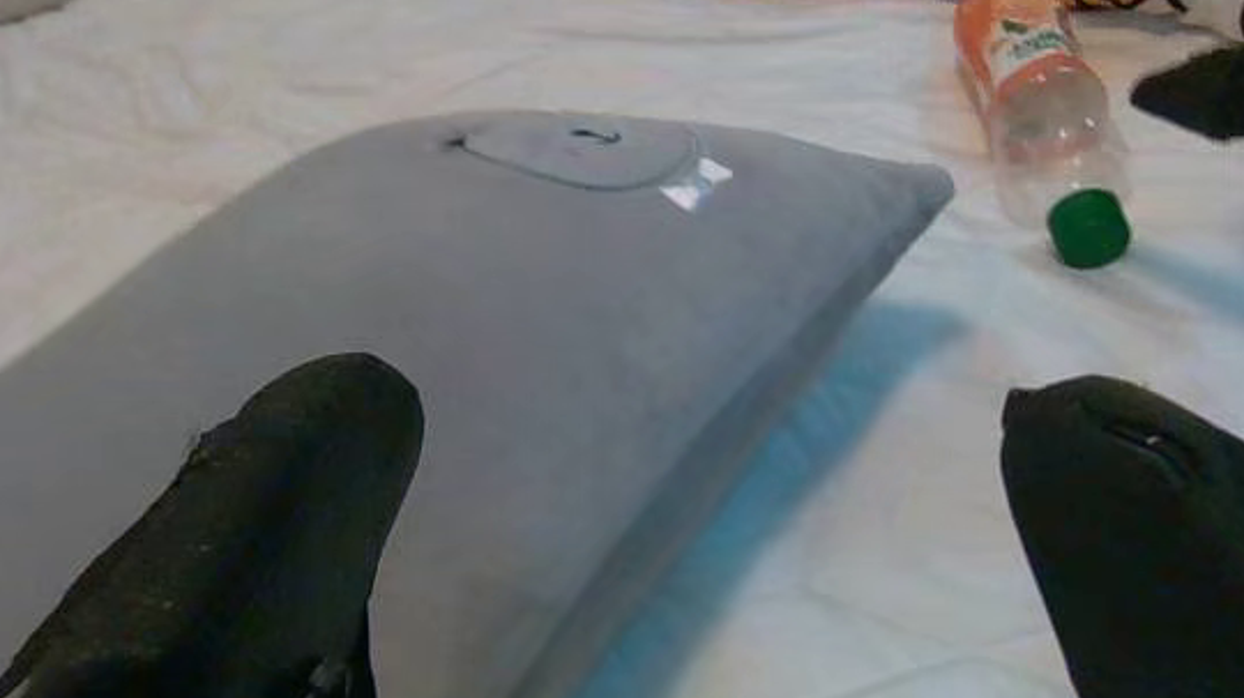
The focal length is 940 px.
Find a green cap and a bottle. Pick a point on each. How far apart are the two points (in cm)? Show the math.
Green cap: pixel (1090, 231), depth ≈ 39.0 cm
Bottle: pixel (1040, 95), depth ≈ 43.7 cm
Gap across the image ≈ 6.9 cm
Depth gap = 43.7 - 39.0 = 4.7 cm
Distance = √(gap across the image² + depth gap²) = √(6.9² + 4.7²) = 8.3 cm
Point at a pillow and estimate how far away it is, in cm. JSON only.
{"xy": [604, 296], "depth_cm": 26.1}
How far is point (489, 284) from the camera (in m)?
0.257
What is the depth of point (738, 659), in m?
0.305
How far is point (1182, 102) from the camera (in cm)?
31.9
